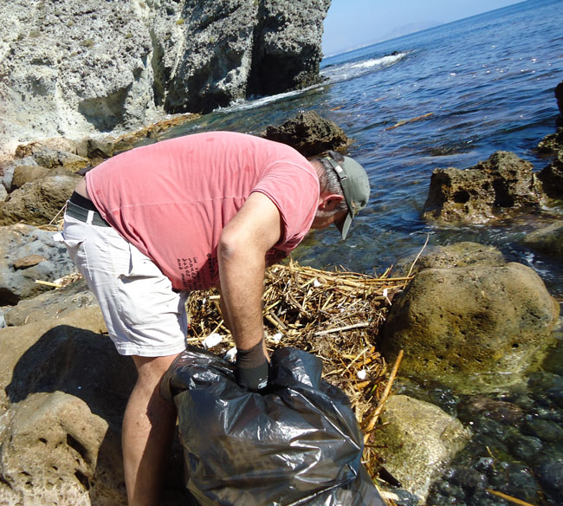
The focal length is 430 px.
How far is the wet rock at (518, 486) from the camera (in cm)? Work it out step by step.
Edges: (493, 473), (540, 489)
Actual size ≈ 26.1 cm
Size in the image = √((540 − 493)² + (489 − 473)²) = 50 px
Distance from the camera = focal length × actual size / size in the image = 430 × 26.1 / 50 = 224.5 cm
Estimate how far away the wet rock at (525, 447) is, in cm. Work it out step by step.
Edges: (508, 446), (543, 446)
Actual size ≈ 19.6 cm
Size in the image = 543 − 508 = 35 px
Distance from the camera = focal length × actual size / size in the image = 430 × 19.6 / 35 = 240.8 cm
